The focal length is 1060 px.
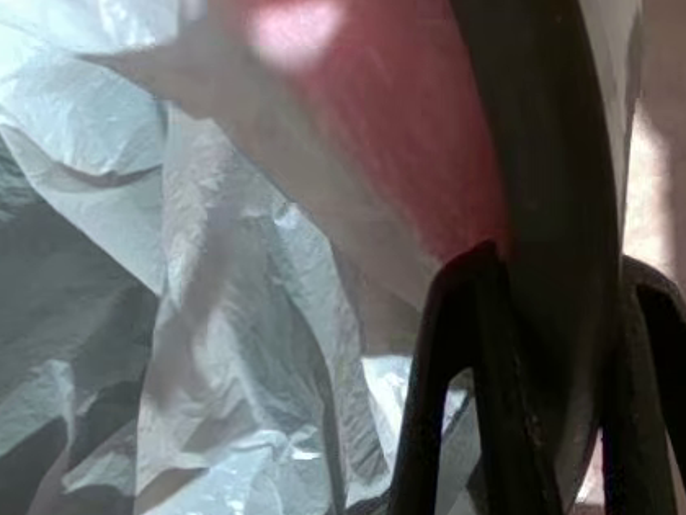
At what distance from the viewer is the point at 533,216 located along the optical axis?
105 mm

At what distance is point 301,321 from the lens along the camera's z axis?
18.3 cm

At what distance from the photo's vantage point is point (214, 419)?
0.194 m

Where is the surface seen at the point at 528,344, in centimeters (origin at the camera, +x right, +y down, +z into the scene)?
(2.0, 0.9, 11.1)

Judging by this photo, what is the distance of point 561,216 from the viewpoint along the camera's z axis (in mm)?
104

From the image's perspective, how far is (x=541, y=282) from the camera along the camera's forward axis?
0.108m

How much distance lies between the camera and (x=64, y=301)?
22.1 cm

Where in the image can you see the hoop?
(552,59)

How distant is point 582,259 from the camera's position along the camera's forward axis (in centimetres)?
10.5

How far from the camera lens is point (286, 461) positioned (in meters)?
0.184
